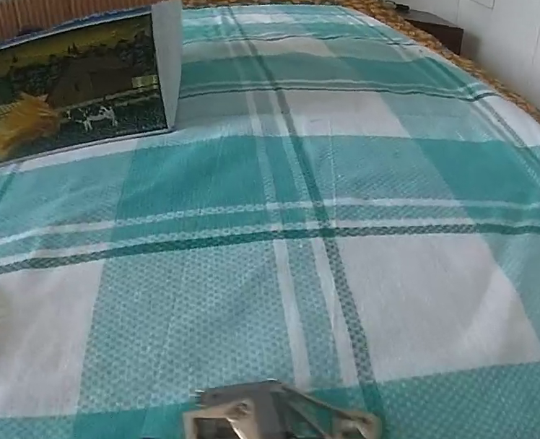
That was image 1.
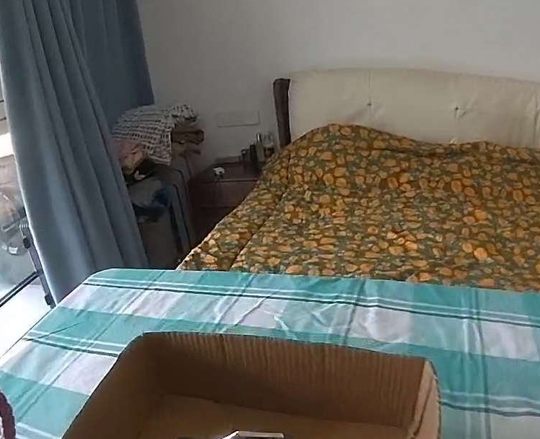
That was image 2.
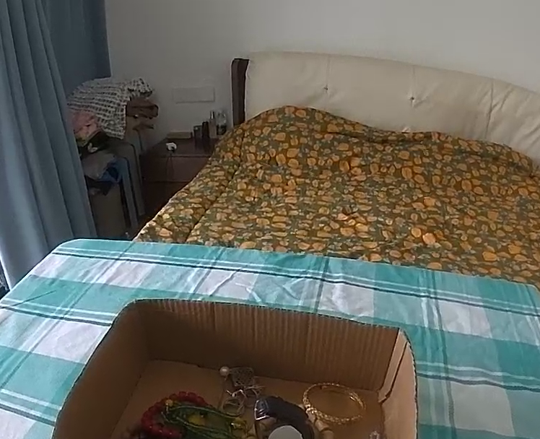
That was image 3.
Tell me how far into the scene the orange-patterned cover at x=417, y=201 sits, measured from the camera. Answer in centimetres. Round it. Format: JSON {"result_cm": 174}
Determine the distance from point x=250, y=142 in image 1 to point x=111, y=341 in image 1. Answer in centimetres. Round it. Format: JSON {"result_cm": 15}
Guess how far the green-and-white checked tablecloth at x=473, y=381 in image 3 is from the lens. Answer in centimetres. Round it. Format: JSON {"result_cm": 47}
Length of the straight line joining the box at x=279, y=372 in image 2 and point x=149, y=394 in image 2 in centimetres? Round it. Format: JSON {"result_cm": 15}
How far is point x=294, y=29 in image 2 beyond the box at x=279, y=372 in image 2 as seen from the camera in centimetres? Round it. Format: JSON {"result_cm": 187}
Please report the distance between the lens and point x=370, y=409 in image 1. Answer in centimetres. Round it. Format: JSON {"result_cm": 13}
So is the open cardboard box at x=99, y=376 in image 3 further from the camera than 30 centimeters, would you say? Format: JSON {"result": true}
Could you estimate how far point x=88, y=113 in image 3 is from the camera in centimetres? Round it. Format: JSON {"result_cm": 214}
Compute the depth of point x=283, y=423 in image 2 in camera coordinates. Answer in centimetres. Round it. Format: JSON {"result_cm": 41}
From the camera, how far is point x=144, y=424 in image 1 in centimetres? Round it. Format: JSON {"result_cm": 12}
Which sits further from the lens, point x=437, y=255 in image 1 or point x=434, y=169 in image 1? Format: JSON {"result": "point x=434, y=169 in image 1"}
